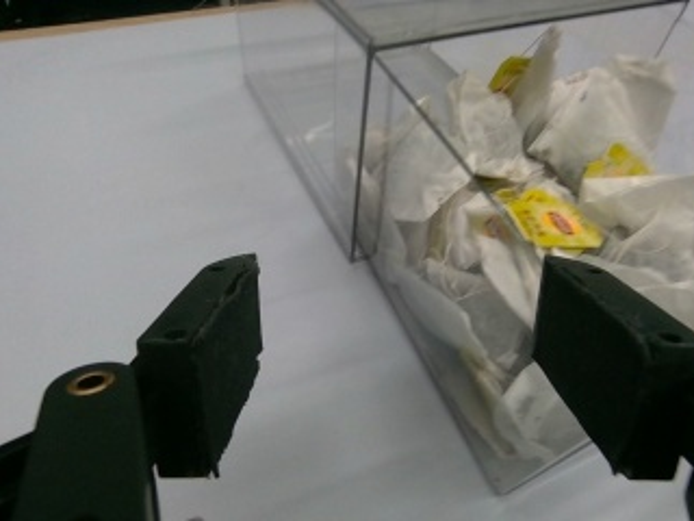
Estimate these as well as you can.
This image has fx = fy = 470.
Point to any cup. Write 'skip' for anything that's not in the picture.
skip
Find the distance between the tea bags near (545, 218) and the camera. Write 'skip' for anything that's not in the picture.
The distance between the lens and the tea bags near (545, 218) is 18.3 cm.
Locate any box wall and estimate the distance from the camera (centimetres). Write 'skip' for anything that's not in the picture.
(328, 142), 21.9 cm
Now find how far the surface at (382, 472) is from the surface at (443, 237).
Straight-line distance, the surface at (443, 237) to the surface at (382, 472): 9.1 cm.
Based on this photo, what's the distance between the surface at (105, 344) and the surface at (384, 291)?
In the real scene, the surface at (105, 344) and the surface at (384, 291) are separated by 12.7 cm, point to point.
